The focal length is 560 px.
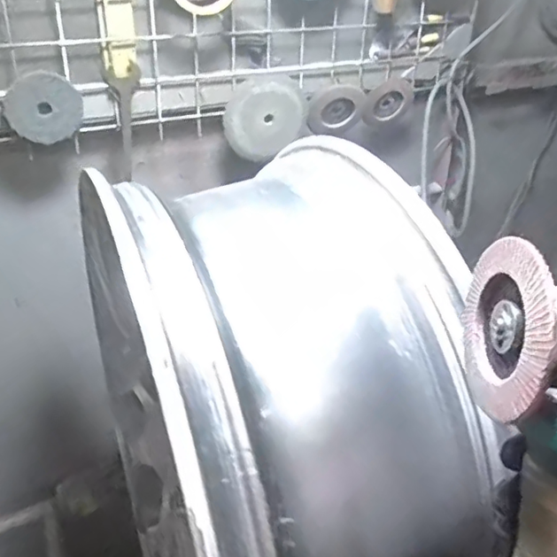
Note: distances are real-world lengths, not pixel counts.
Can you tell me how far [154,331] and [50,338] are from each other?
54.9 cm

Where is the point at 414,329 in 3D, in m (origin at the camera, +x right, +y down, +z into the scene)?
(0.099, 0.036, 0.408)

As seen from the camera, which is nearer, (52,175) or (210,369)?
(210,369)

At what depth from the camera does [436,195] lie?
0.988 metres

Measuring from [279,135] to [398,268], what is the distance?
0.404 meters

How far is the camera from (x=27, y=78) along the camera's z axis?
609 mm

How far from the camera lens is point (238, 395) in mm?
362

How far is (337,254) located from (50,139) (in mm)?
396

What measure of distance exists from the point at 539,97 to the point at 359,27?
1.475 ft

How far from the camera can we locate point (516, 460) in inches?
12.97

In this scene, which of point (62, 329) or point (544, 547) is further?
point (62, 329)

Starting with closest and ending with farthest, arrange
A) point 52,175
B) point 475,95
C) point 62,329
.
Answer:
point 52,175 → point 62,329 → point 475,95

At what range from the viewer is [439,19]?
2.562 feet

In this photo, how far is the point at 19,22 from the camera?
58.2 centimetres

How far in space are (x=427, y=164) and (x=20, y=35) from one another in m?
0.618

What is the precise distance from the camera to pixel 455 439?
39.7 cm

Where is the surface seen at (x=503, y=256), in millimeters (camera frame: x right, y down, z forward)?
(124, -13, 302)

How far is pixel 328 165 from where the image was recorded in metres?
0.500

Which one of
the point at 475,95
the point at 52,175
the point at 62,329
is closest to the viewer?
the point at 52,175

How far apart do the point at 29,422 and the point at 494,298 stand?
724 mm

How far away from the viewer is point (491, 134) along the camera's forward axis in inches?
43.10

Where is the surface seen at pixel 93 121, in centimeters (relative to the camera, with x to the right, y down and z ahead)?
(-22.5, -19.2, 66.6)

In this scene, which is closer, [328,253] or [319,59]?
[328,253]
